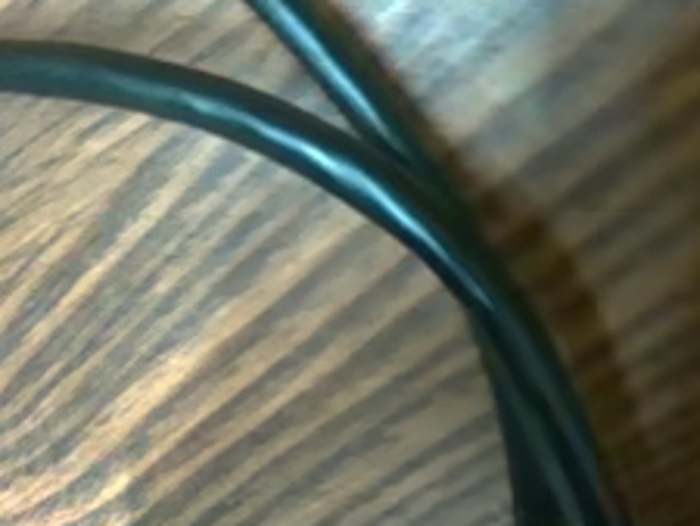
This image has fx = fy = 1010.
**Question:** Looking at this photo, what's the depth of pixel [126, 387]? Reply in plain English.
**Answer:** About 4.4 in from the camera.

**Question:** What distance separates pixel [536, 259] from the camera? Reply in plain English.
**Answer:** Close to 3.6 in.

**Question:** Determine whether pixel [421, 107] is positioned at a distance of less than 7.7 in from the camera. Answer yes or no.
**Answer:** Yes

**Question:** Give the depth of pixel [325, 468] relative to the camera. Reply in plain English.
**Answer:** Roughly 4.2 in.

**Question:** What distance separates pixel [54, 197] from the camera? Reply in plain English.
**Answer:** That's 4.3 in.

